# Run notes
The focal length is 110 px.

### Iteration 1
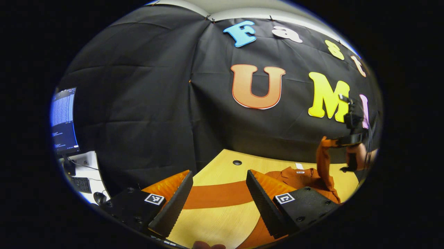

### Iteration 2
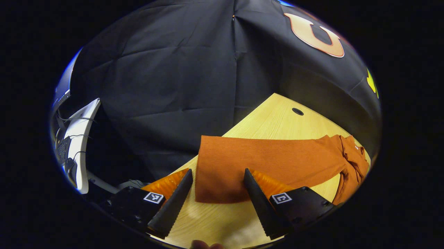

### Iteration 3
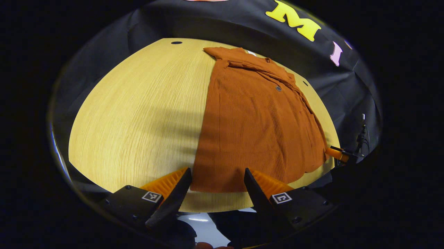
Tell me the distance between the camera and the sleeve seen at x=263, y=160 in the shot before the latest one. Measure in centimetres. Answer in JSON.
{"result_cm": 15.8}
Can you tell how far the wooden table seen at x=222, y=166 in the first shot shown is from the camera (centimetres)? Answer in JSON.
{"result_cm": 51.4}
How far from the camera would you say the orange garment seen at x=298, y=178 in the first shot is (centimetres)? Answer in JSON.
{"result_cm": 37.5}
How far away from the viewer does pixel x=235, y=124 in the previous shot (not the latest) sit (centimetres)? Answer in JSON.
{"result_cm": 64.6}
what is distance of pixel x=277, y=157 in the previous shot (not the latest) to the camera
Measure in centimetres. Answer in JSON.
{"result_cm": 16.3}
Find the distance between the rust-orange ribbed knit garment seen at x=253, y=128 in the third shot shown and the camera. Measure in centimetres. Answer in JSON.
{"result_cm": 19.5}
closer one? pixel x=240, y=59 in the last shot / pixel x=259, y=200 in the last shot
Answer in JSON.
{"result": "pixel x=259, y=200 in the last shot"}
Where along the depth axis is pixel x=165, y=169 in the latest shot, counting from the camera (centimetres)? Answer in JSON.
{"result_cm": 12.7}
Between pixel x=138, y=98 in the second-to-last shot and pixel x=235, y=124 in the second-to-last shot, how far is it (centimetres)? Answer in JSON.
{"result_cm": 54.8}
